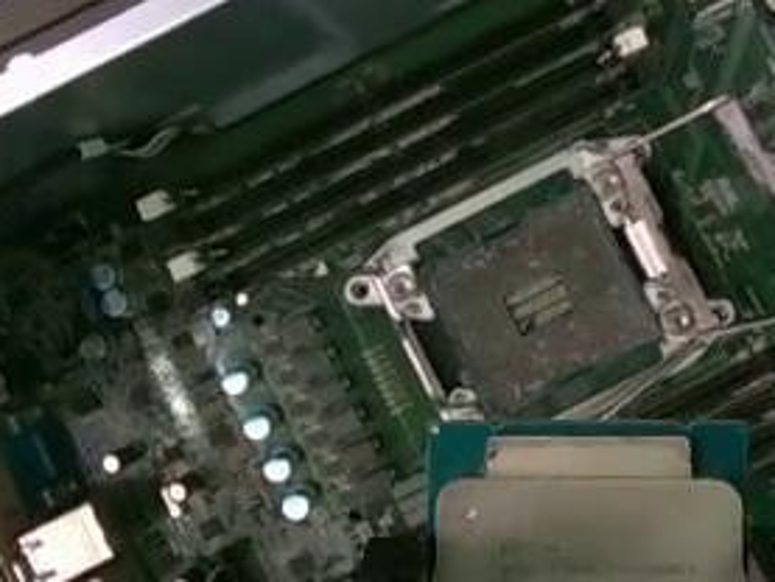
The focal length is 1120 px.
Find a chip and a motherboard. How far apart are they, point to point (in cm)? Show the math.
Chip: at (538, 303), depth ≈ 33.7 cm
Motherboard: at (661, 183), depth ≈ 34.1 cm
Offset across the image ≈ 5.2 cm
Depth offset = 34.1 − 33.7 = 0.4 cm
Straight-line distance = √(offset across the image² + depth offset²) = √(5.2² + 0.4²) = 5.2 cm
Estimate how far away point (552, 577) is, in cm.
15.1
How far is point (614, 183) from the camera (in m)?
0.334
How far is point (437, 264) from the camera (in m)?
0.338
